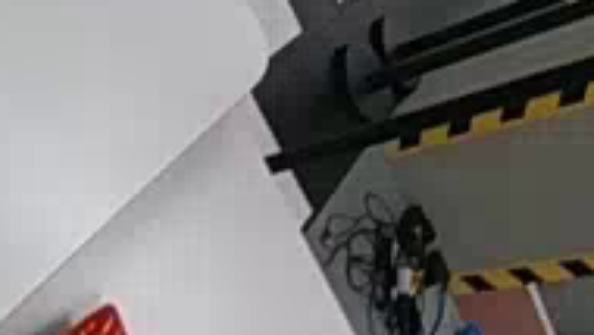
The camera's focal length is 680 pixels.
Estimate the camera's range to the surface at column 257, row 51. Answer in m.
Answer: 0.56 metres
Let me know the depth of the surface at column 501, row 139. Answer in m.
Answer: 2.23 metres
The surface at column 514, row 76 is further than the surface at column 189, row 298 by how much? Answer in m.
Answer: 1.81 metres
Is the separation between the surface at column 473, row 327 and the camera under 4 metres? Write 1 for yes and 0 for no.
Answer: 1
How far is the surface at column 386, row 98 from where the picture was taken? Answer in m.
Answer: 2.46 metres
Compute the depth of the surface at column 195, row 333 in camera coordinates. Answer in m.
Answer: 0.45 metres
